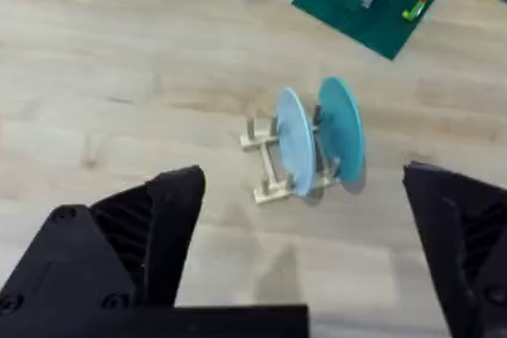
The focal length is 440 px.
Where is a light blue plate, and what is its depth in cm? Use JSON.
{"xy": [293, 128], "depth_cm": 45.9}
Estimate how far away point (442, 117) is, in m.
0.553
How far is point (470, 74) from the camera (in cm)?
57.9
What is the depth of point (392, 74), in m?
0.573
